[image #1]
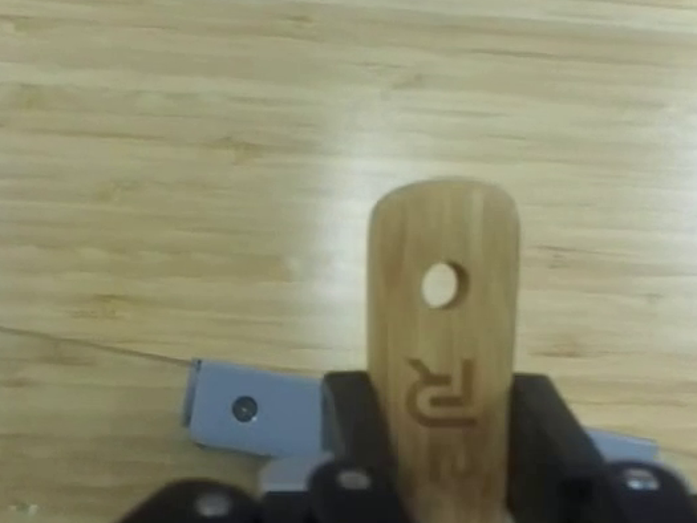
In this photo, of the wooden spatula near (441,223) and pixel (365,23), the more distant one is pixel (365,23).
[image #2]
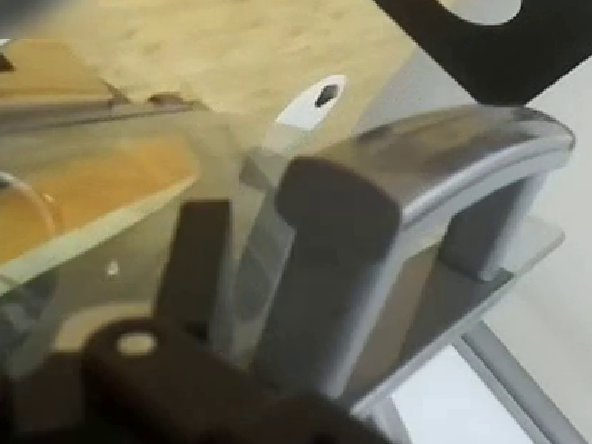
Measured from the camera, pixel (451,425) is 116.5 cm away.
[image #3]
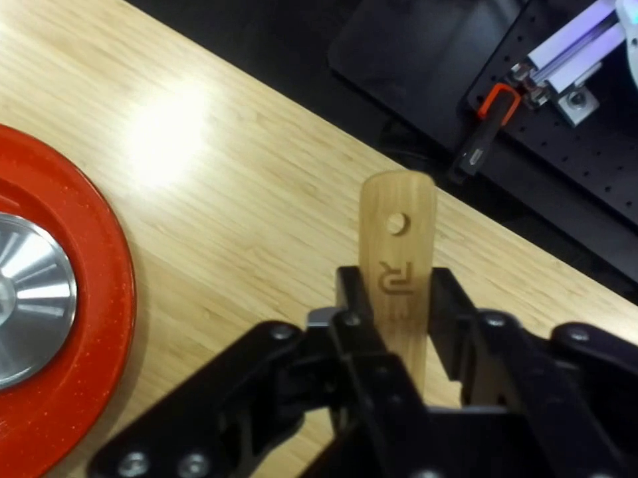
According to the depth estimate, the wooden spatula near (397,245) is 15.6 cm from the camera.
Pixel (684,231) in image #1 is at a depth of 36.2 cm.
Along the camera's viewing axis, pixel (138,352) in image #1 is 31.1 cm out.
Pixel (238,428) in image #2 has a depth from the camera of 9.5 cm.
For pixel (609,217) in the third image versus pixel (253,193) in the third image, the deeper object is pixel (609,217) in the third image.
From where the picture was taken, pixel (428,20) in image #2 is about 54.0 cm away.
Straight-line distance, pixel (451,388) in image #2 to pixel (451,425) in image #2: 4.6 cm.
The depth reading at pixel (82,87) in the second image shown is 39.7 cm.
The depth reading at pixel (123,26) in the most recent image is 36.7 cm.
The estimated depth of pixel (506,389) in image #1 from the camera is 16.0 cm.
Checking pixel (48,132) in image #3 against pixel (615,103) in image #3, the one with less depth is pixel (48,132) in image #3.
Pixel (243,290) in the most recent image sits 35.4 cm from the camera.
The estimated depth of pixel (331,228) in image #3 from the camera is 36.8 cm.
